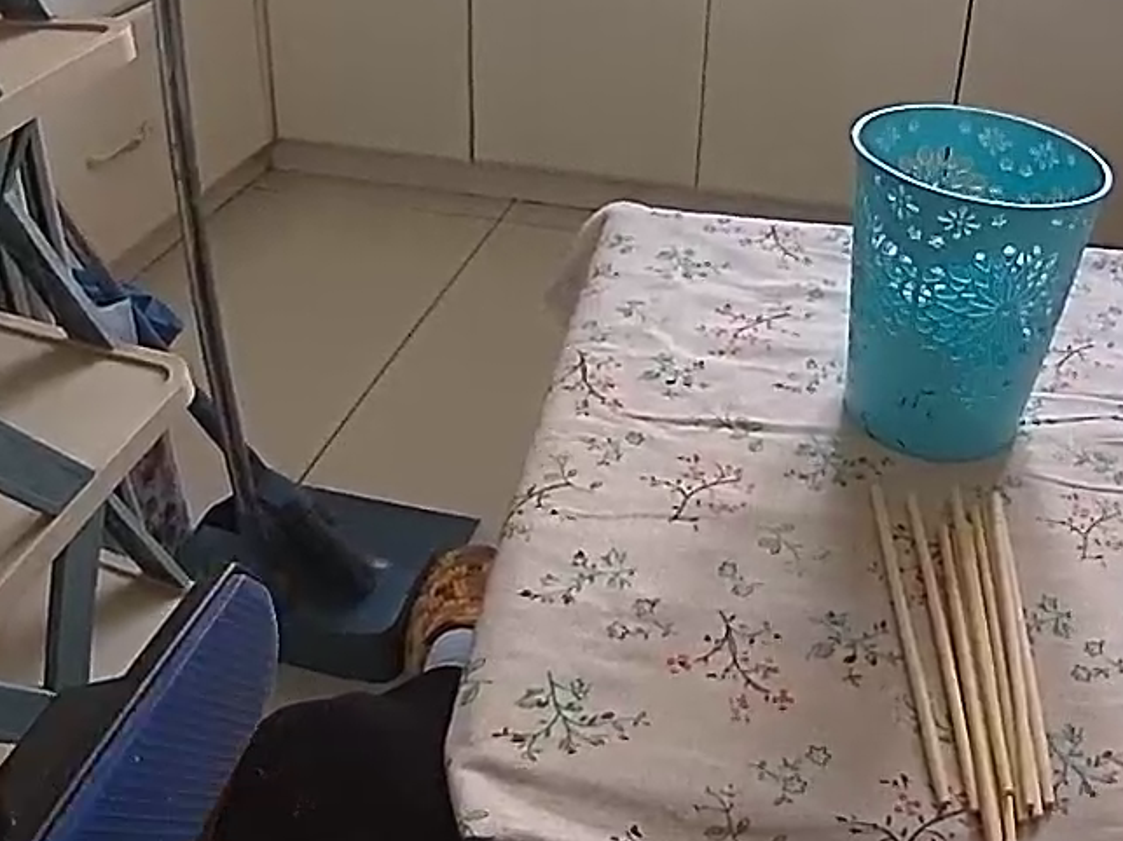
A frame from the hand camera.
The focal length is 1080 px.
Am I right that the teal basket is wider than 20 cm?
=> No
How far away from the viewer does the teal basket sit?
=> Roughly 48.4 cm
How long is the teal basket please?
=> Roughly 19.5 cm
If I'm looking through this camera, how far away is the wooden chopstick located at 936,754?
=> Roughly 38.4 cm
